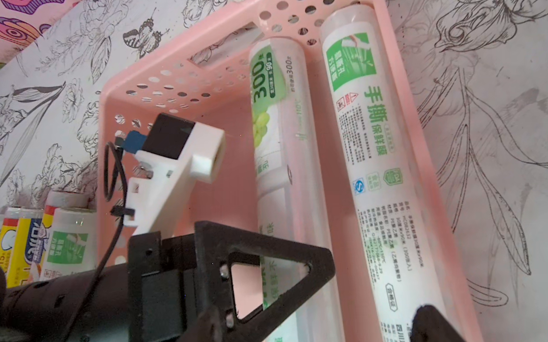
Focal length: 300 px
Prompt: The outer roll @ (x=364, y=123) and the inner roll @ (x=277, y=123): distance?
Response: Roughly 6.4 cm

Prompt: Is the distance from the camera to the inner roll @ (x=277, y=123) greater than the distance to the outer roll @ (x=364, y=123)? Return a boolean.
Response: True

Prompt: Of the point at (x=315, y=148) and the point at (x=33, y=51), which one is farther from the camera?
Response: The point at (x=33, y=51)

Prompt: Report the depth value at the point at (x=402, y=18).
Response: Roughly 22.6 cm

